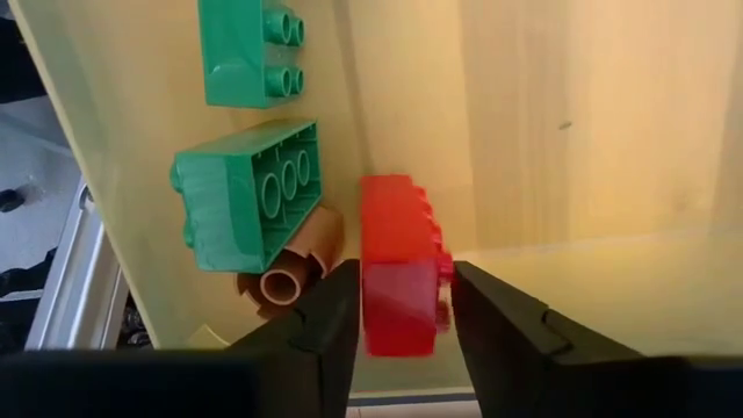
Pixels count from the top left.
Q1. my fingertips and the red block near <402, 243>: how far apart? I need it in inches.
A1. 0.7in

